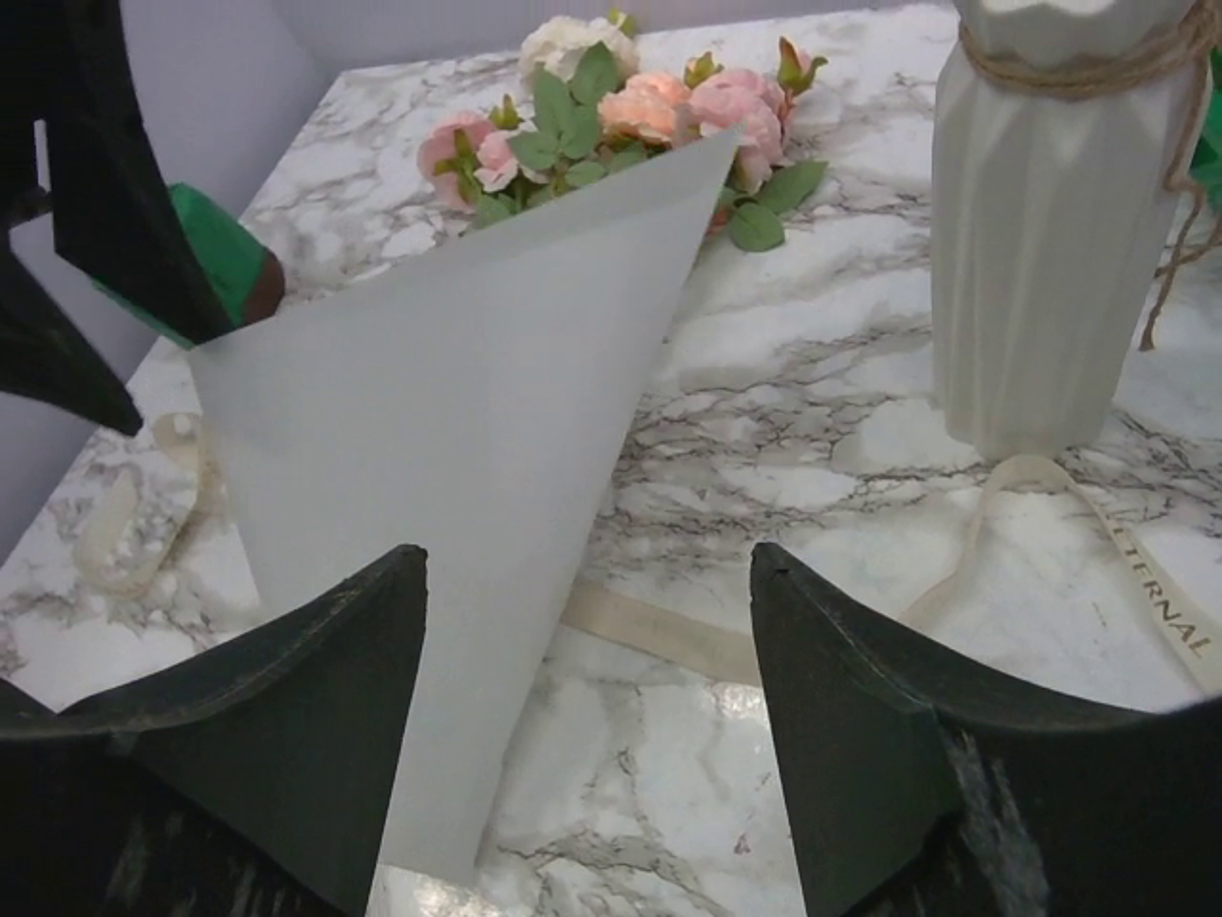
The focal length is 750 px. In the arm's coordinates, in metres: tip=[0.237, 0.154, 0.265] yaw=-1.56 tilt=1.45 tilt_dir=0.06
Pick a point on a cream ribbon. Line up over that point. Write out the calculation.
Cream ribbon: at (711, 650)
Spot straight below the gripper: (803, 774)
Error right in the image ≈ -0.038 m
Error up in the image ≈ 0.063 m
Image right, in the arm's axes = (cos(yaw), sin(yaw)) = (cos(-1.56), sin(-1.56)) = (0.011, -1.000)
Image up, in the arm's axes = (-sin(yaw), cos(yaw)) = (1.000, 0.011)
Move = error right × image right + error up × image up = -0.038 × (0.011, -1.000) + 0.063 × (1.000, 0.011) = (0.063, 0.039) m
New position = tip + move = (0.237, 0.154) + (0.063, 0.039) = (0.300, 0.193) m
Distance to move = √(0.063² + 0.039²) = 0.074 m
Lined up before moving (within 0.02 m)? 0.074 ≥ 0.02, so no
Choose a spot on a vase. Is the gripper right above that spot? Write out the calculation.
Vase: at (1054, 209)
Spot straight below the gripper: (803, 774)
Error right in the image ≈ 0.129 m
Error up in the image ≈ 0.130 m
Image right, in the arm's axes = (cos(yaw), sin(yaw)) = (cos(-1.56), sin(-1.56)) = (0.011, -1.000)
Image up, in the arm's axes = (-sin(yaw), cos(yaw)) = (1.000, 0.011)
Move = error right × image right + error up × image up = 0.129 × (0.011, -1.000) + 0.130 × (1.000, 0.011) = (0.131, -0.128) m
New position = tip + move = (0.237, 0.154) + (0.131, -0.128) = (0.368, 0.026) m
Distance to move = √(0.131² + (-0.128)²) = 0.183 m
Lined up (within 0.02 m)? 0.183 ≥ 0.02, so no
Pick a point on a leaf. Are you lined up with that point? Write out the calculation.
Leaf: at (757, 230)
Spot straight below the gripper: (803, 774)
Error right in the image ≈ 0.021 m (measured in the arm's xy plane; from this camera angle, the point appears left of the landing spot)
Error up in the image ≈ 0.342 m
Image right, in the arm's axes = (cos(yaw), sin(yaw)) = (cos(-1.56), sin(-1.56)) = (0.011, -1.000)
Image up, in the arm's axes = (-sin(yaw), cos(yaw)) = (1.000, 0.011)
Move = error right × image right + error up × image up = 0.021 × (0.011, -1.000) + 0.342 × (1.000, 0.011) = (0.342, -0.017) m
New position = tip + move = (0.237, 0.154) + (0.342, -0.017) = (0.579, 0.137) m
Distance to move = √(0.342² + (-0.017)²) = 0.342 m
Lined up (within 0.02 m)? 0.342 ≥ 0.02, so no
